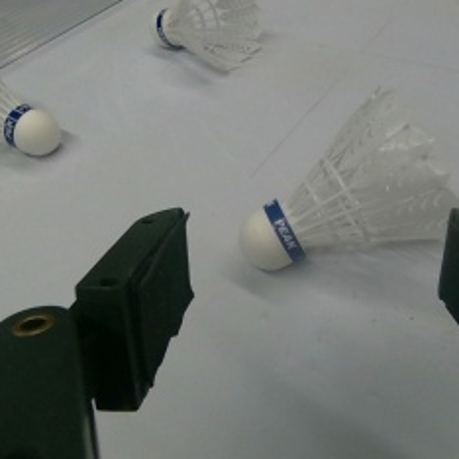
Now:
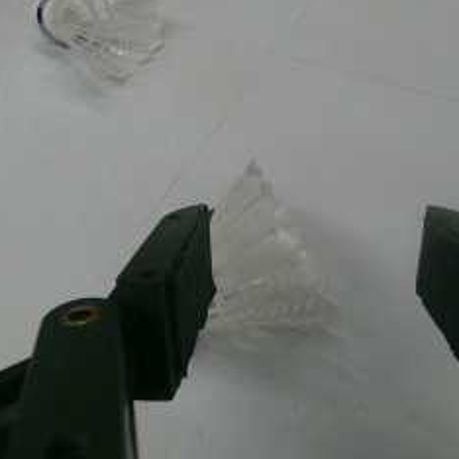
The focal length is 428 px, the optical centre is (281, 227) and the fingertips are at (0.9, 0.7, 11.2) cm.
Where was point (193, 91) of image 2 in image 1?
[290, 80]
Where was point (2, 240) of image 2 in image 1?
[124, 187]
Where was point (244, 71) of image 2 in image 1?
[335, 66]
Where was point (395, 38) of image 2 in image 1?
out of view
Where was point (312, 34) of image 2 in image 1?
[396, 39]
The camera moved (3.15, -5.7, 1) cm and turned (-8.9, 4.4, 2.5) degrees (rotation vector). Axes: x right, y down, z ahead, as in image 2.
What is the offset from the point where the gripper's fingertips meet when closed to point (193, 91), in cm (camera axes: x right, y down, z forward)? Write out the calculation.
Match in image 1: (290, 80)
Lens distortion: small
Corrected for the turn = (290, 80) rotated by (8.9, -4.4, -2.5) degrees = (248, 1)
Shift in y = 1 - 91 = -90 px
Pixels from centre = 1 - 227 = -226 px
Depth = (focal length * move down - pixels from centre * move ahead) / shift = (428 * (-5.7) - (-226) * 1) / (-90) = (-2439.6 - (-226)) / (-90) = -2213.6 / (-90) = 24.6 cm
Right of the camera = (x - centre x) * depth / focal length = (193 - 281) * 24.6 / 428 = -5.1 cm
Down from the camera = (y - centre y) * depth / focal length = (91 - 227) * 24.6 / 428 = -7.8 cm
Offset = (right, down, depth) - fingertips = (-5.1, -7.8, 24.6) - (0.9, 0.7, 11.2) = (-6.0, -8.5, 13.4) cm
Would closing now pinch that exact spot? no
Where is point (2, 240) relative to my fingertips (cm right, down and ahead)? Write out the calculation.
Match in image 1: (124, 187)
Lens distortion: small
Corrected for the turn = (124, 187) rotated by (8.9, -4.4, -2.5) degrees = (78, 124)
Shift in y = 124 - 240 = -116 px
Pixels from centre = 124 - 227 = -103 px
Depth = (focal length * move down - pixels from centre * move ahead) / shift = (428 * (-5.7) - (-103) * 1) / (-116) = (-2439.6 - (-103)) / (-116) = -2336.6 / (-116) = 20.1 cm
Right of the camera = (x - centre x) * depth / focal length = (2 - 281) * 20.1 / 428 = -13.1 cm
Down from the camera = (y - centre y) * depth / focal length = (240 - 227) * 20.1 / 428 = 0.6 cm
Offset = (right, down, depth) - fingertips = (-13.1, 0.6, 20.1) - (0.9, 0.7, 11.2) = (-14.0, -0.1, 8.9) cm
Would closing now pinch that exact spot? no
